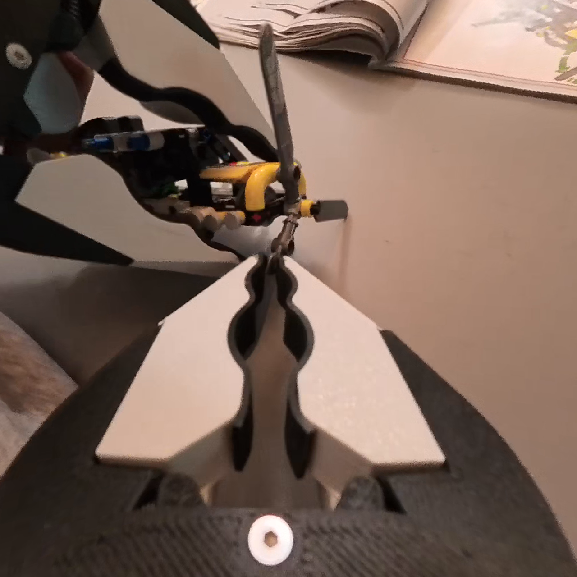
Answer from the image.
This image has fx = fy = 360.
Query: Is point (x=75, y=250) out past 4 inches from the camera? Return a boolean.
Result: True
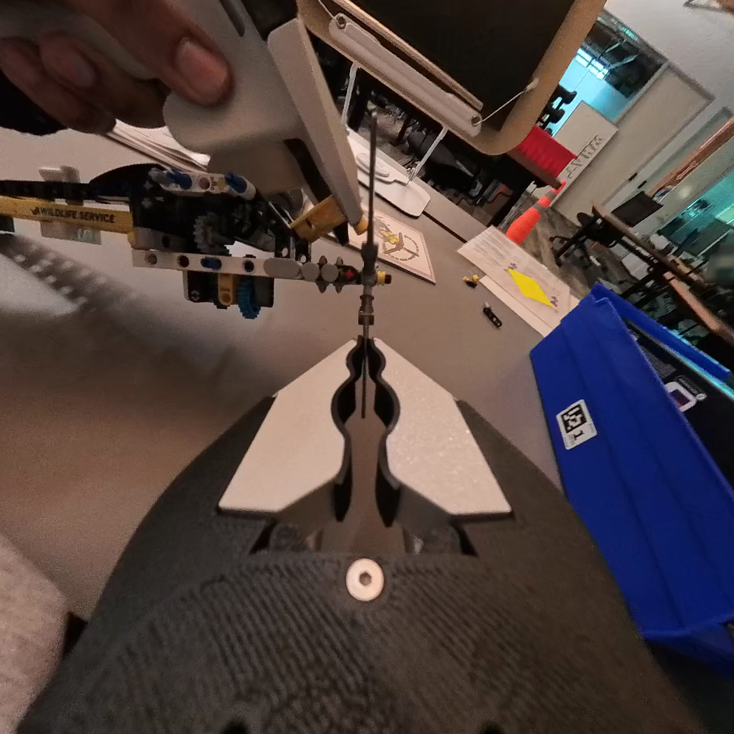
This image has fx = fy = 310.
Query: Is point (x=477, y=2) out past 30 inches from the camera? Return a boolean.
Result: False
